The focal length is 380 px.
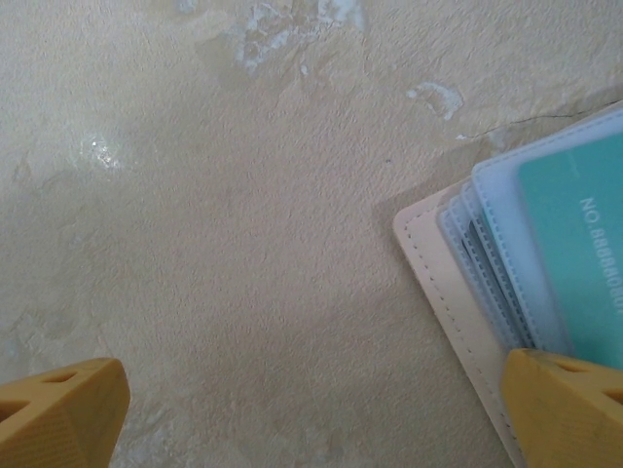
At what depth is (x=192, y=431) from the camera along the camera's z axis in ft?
0.381

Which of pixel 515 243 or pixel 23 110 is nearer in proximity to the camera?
pixel 515 243

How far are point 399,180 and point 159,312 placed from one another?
0.085 meters

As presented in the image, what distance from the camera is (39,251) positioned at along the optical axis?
0.133 meters

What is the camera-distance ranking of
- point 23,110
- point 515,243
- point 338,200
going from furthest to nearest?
1. point 23,110
2. point 338,200
3. point 515,243

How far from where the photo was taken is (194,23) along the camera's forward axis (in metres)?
0.126

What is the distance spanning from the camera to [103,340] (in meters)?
0.125

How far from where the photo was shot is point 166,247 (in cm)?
12.2

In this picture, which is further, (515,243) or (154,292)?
(154,292)

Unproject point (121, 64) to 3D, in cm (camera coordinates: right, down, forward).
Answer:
(-6.5, -5.8, 13.1)

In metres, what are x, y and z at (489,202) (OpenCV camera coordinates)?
(0.045, -0.007, 0.094)

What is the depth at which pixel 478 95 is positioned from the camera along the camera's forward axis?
105 millimetres

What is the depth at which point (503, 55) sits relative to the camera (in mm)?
104

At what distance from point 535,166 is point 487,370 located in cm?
5.3

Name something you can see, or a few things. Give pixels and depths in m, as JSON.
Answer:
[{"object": "card holder", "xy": [434, 283], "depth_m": 0.104}, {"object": "table", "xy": [242, 243], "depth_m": 0.117}]

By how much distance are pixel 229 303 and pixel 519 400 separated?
80mm

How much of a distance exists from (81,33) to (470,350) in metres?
0.166

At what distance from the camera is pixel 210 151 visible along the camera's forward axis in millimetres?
121
